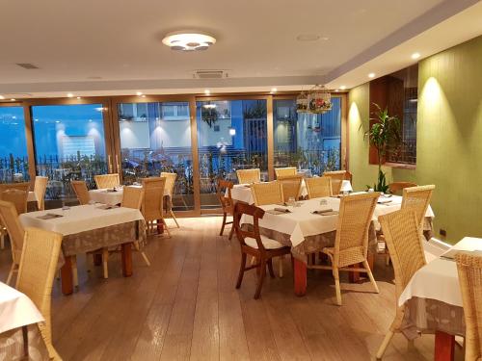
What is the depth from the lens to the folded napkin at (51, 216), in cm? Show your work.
Edge pixels: (38, 218), (61, 214)
True size across the line of sight: about 25.7 cm
Size in pixels = sqrt((61 - 38)^2 + (218 - 214)^2) = 23 px
Focal length: about 380 px
Distance = focal length * true size / size in pixels = 380 * 25.7 / 23 = 424.6 cm
